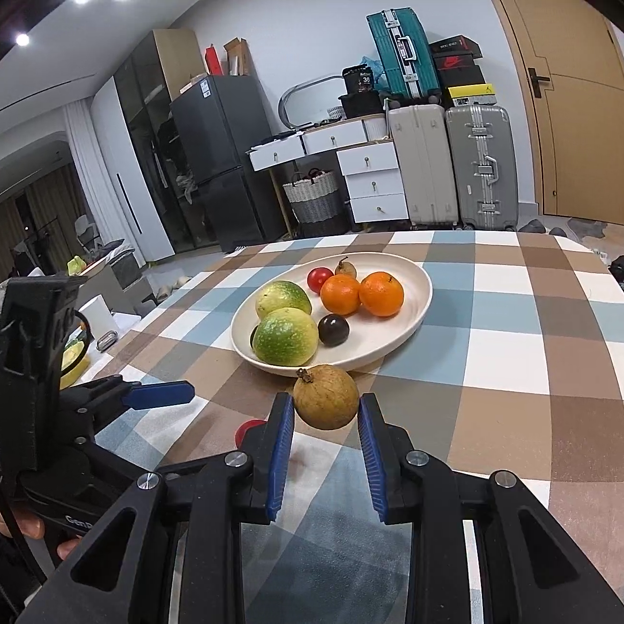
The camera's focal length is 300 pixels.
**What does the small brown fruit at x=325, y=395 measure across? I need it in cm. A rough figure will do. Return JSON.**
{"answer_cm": 3}

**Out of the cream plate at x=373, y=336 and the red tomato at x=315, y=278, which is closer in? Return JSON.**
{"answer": "cream plate"}

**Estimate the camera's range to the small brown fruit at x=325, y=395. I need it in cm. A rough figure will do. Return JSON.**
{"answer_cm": 11}

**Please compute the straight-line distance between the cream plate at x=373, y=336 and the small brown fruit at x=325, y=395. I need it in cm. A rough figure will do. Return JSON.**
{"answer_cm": 15}

